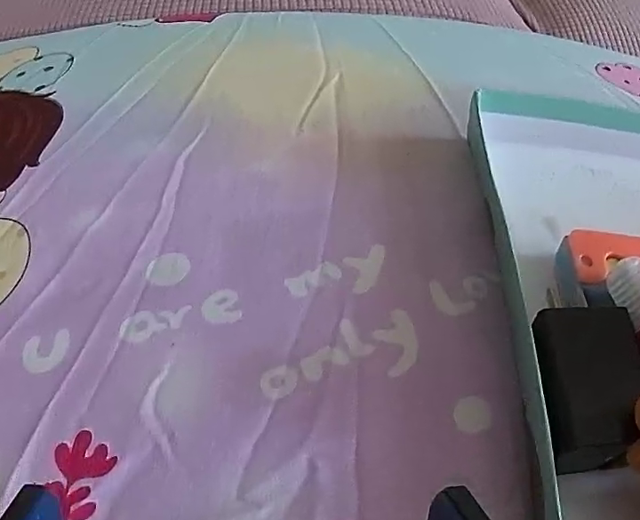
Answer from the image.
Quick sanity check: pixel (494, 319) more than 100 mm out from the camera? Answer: Yep.
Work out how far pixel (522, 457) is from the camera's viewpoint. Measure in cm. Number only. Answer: 17
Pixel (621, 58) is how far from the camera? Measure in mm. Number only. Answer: 376
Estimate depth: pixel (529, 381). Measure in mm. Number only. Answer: 170
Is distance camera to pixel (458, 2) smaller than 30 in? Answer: Yep.
